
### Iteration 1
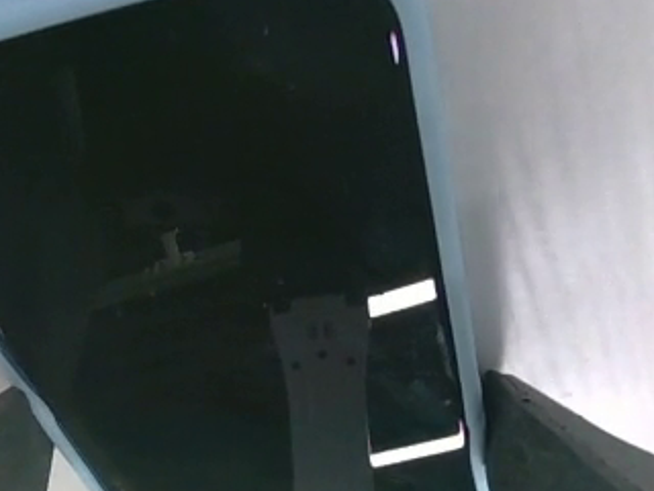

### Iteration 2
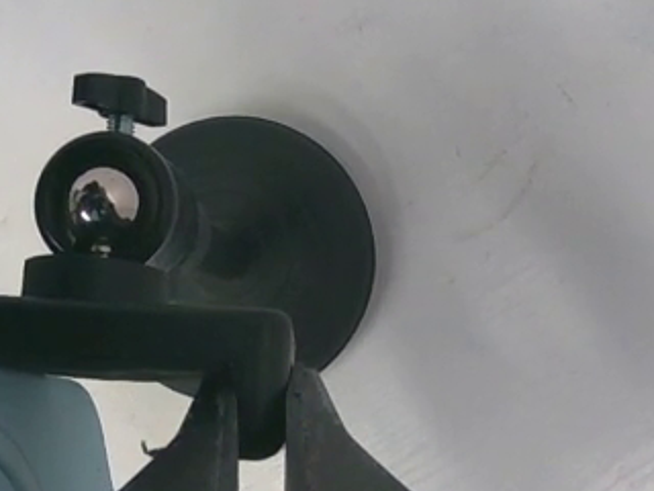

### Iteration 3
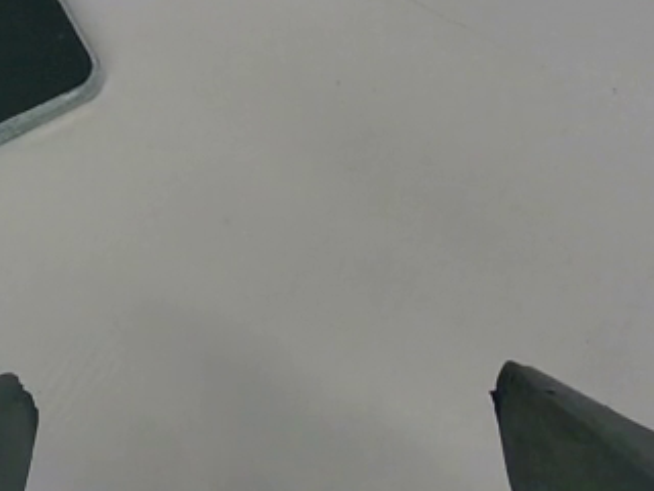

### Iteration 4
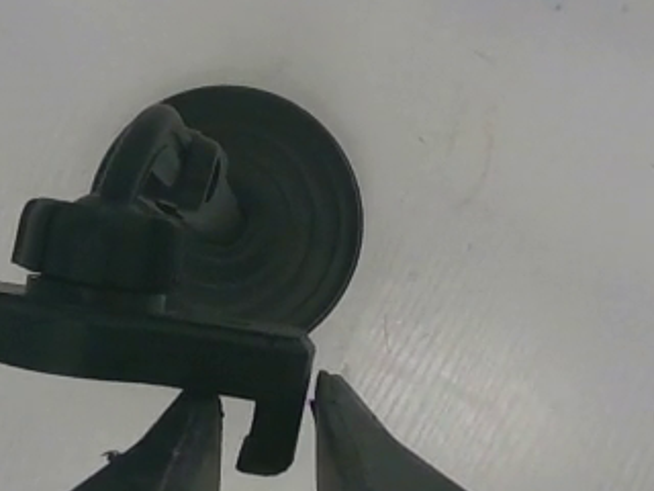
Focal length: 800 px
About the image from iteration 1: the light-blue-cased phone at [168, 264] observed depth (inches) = 4.5
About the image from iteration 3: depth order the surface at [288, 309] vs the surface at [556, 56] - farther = surface at [556, 56]
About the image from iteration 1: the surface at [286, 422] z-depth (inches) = 5.3
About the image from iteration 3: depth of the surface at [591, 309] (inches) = 13.5
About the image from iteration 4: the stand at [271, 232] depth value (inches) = 12.7
